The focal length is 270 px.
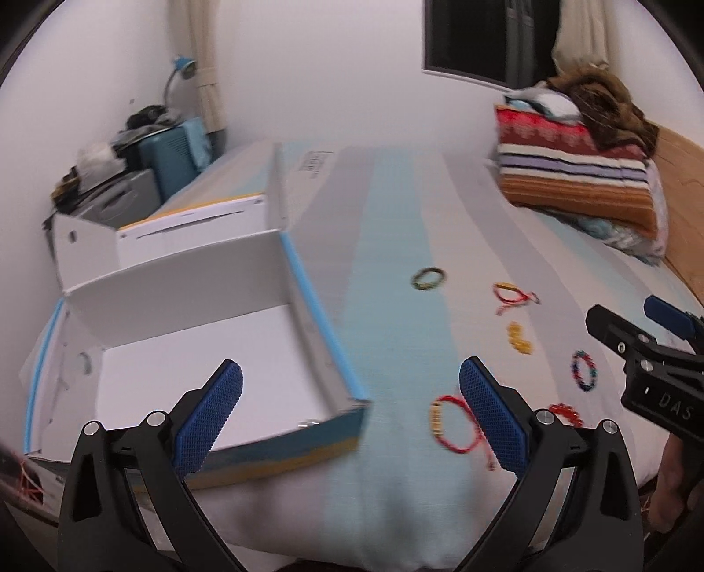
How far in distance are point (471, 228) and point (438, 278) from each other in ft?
0.852

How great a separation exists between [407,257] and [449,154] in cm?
88.4

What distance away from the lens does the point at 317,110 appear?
1.038 meters

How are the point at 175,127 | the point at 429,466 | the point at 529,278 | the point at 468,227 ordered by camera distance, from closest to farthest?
the point at 429,466, the point at 529,278, the point at 468,227, the point at 175,127

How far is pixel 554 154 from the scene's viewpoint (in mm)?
638

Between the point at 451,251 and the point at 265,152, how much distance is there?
36.92 inches

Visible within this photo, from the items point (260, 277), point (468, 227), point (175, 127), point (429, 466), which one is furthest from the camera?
point (175, 127)

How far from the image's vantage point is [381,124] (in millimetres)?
1060

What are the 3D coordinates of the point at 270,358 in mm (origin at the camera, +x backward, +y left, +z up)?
(-307, 95, -84)

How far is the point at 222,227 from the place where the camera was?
0.482 metres

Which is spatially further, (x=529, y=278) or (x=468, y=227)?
(x=468, y=227)

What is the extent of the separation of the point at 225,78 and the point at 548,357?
154.4 centimetres

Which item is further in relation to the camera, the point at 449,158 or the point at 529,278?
the point at 449,158

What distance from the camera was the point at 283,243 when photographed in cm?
30.2

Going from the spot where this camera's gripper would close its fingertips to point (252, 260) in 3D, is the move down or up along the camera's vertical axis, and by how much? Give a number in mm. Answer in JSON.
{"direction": "up", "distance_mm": 69}

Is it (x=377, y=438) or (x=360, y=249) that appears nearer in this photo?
(x=377, y=438)

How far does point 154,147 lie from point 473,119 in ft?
4.480

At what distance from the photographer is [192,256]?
275 millimetres

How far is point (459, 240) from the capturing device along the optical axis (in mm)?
547

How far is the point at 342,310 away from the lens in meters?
0.376

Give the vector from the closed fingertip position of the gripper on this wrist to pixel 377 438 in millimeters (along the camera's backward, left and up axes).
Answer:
(-107, -28, -114)

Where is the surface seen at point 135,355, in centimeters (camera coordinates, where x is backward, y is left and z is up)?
(-28.4, 30.3, -9.4)

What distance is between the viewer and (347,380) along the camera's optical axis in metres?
0.170

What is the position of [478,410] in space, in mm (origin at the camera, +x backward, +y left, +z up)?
(-89, -50, -47)

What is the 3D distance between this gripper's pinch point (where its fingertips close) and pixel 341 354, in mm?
55

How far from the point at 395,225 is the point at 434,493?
20.52 inches

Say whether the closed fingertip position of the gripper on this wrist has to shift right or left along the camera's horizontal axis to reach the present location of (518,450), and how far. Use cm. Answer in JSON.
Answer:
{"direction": "right", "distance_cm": 5.0}
